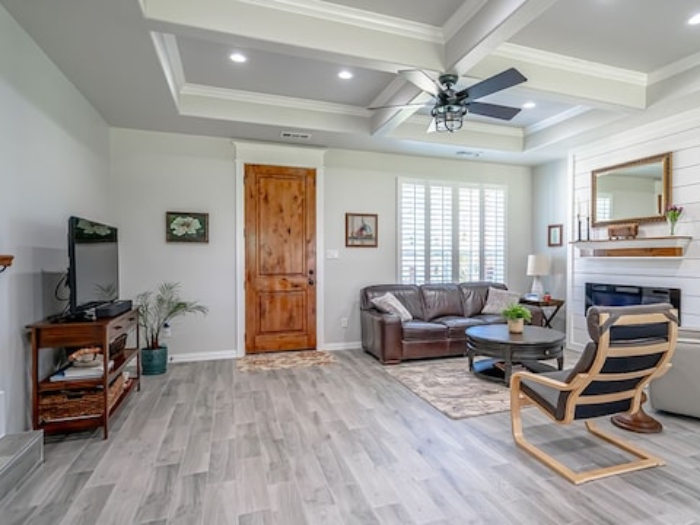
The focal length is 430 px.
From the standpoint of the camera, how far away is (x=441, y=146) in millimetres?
5728

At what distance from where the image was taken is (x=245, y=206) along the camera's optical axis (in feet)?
18.8

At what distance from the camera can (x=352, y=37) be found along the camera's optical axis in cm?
331

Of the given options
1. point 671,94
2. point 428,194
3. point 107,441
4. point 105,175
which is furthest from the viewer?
point 428,194

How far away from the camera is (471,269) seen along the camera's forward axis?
660cm

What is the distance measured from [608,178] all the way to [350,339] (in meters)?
3.98

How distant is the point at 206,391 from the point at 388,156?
389cm

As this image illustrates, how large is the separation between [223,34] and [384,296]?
11.6ft

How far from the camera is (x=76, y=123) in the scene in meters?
4.19

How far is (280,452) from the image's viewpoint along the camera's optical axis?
294 centimetres

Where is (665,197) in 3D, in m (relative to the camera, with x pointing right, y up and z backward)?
(3.43, 0.71, -4.38)

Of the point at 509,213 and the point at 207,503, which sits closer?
the point at 207,503

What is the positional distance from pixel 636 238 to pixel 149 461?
506 centimetres

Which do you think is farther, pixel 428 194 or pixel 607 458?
pixel 428 194

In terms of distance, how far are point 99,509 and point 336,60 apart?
324 cm

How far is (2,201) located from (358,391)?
2995 mm

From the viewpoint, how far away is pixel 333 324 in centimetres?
608

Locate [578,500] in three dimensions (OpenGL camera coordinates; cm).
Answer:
(120, -125, -217)

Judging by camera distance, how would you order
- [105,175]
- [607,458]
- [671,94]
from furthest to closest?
[105,175]
[671,94]
[607,458]

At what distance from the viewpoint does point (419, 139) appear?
5.49 m

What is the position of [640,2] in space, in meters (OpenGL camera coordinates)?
(2.05, 1.83, -2.86)

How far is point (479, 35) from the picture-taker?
9.84ft

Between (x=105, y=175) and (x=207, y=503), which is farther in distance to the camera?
(x=105, y=175)
